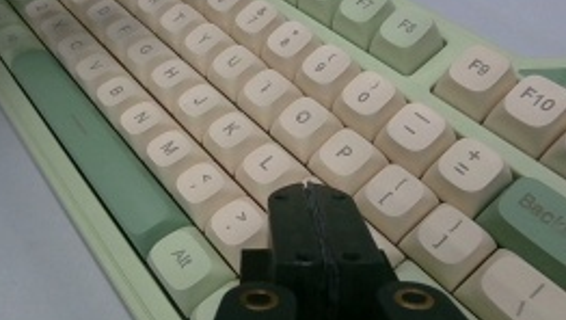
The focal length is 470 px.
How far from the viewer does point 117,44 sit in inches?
7.43

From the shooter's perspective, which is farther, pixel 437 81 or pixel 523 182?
pixel 437 81

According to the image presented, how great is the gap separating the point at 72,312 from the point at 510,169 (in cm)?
14.5

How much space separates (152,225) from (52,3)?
137 millimetres

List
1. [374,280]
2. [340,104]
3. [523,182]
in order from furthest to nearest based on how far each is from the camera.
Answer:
[340,104], [523,182], [374,280]

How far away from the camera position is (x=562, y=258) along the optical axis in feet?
0.363

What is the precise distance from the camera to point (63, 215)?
0.588 ft

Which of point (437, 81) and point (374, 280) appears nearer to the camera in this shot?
point (374, 280)

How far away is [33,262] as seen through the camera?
0.168m

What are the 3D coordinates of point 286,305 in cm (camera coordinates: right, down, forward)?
(0.0, 2.1, 6.5)

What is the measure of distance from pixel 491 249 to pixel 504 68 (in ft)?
0.178

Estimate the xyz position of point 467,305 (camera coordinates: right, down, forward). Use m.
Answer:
(0.045, 0.036, 0.114)

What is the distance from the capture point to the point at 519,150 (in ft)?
0.444

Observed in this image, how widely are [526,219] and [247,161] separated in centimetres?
7.8

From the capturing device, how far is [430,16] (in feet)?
0.562

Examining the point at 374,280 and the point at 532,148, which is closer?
the point at 374,280

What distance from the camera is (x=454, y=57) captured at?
0.518 ft

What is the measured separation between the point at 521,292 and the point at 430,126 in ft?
0.166

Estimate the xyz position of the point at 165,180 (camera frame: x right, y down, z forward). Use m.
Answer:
(-0.038, 0.007, 0.149)

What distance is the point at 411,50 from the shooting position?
0.508ft

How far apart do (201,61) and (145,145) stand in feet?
0.133

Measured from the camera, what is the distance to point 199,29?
183 mm

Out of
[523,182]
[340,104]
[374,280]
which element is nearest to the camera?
[374,280]
